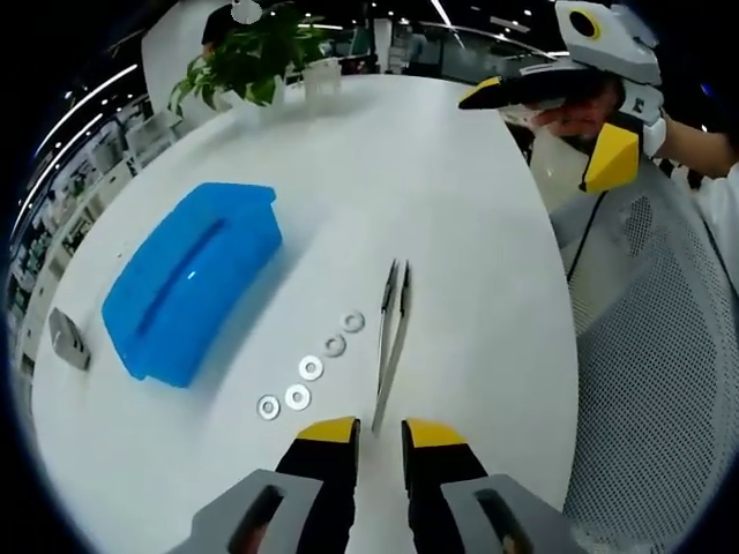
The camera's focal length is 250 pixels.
> What's the distance from my viewpoint to the blue plastic container in cm? No need to be exact. Don't guess: give can't see it if it isn't shown.
11 cm
